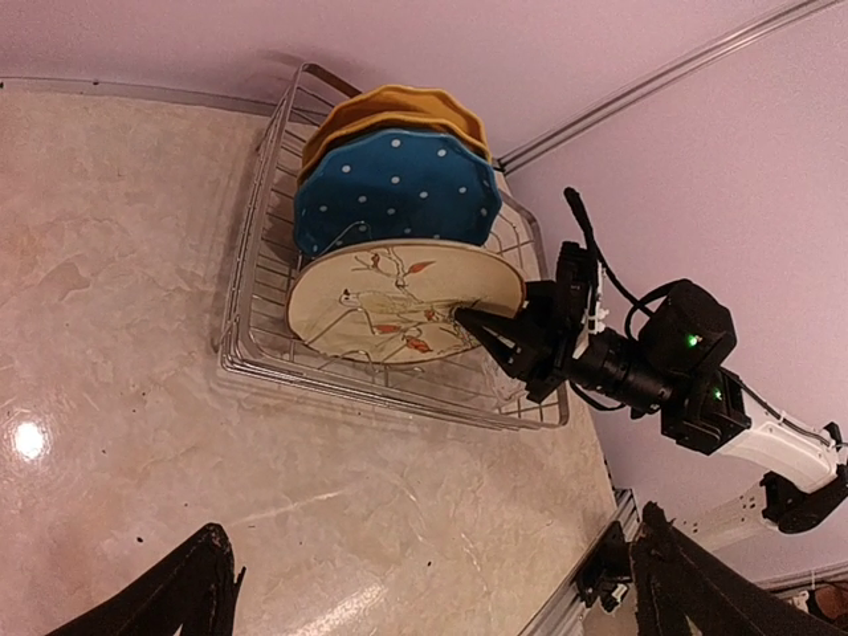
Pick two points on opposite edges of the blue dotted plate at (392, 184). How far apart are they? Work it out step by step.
True size ≈ 17.8 cm
Edge pixels: (295, 196), (495, 182)
Size in the image = √((495 - 295)² + (196 - 182)²) = 200 px
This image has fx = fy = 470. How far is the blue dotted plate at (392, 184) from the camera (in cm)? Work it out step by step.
Depth = focal length · true size / size in the image = 470 · 17.8 / 200 = 41.8 cm
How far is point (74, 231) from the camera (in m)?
0.298
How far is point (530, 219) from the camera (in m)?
0.640
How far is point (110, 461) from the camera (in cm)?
27.2
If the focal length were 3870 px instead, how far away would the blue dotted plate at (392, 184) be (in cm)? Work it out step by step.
Depth = focal length · true size / size in the image = 3870 · 17.8 / 200 = 344.4 cm
